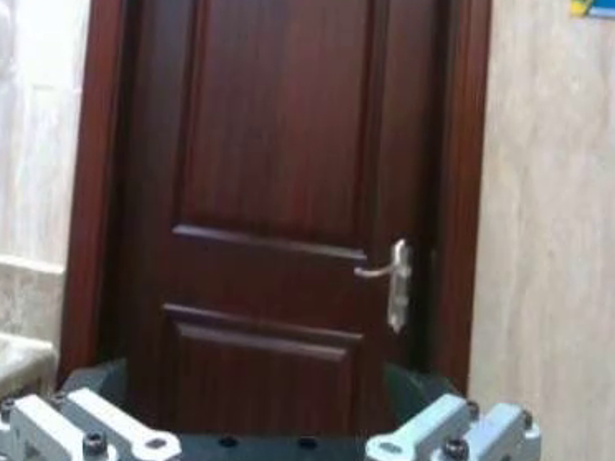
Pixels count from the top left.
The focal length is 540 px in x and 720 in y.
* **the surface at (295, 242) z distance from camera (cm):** 121.0
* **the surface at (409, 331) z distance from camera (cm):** 121.7
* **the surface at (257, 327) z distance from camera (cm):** 119.9
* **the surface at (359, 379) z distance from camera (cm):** 121.1
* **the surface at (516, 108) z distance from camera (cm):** 115.3
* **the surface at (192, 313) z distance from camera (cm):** 119.0
